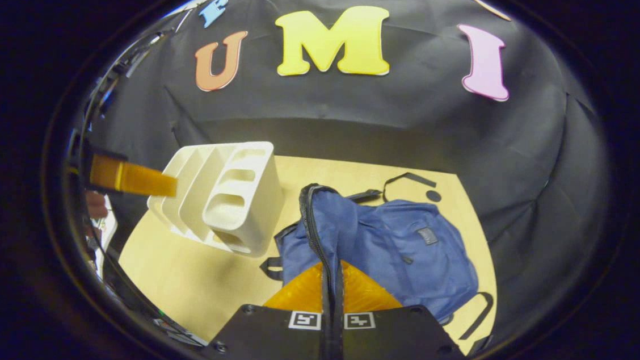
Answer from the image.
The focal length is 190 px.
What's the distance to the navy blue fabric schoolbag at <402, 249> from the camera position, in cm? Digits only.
32.9
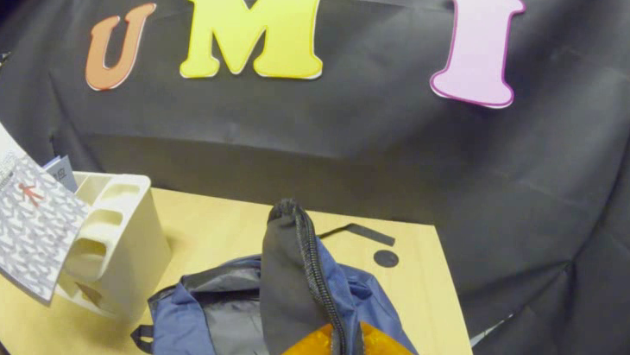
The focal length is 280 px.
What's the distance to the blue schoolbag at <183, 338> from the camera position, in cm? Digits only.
34.3
